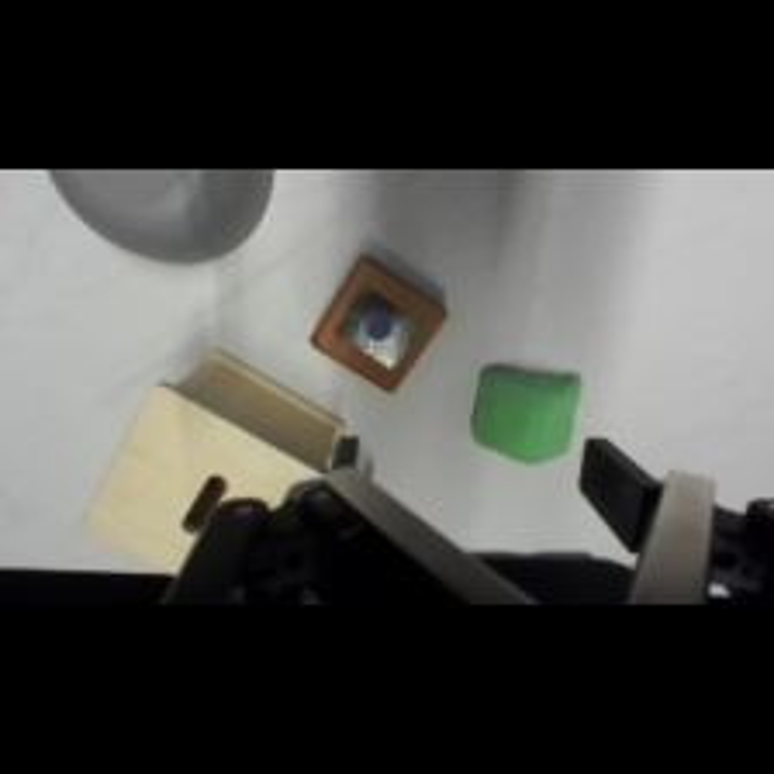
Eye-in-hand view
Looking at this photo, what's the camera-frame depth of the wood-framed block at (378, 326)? 36 centimeters
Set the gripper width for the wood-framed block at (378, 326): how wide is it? 9 centimeters
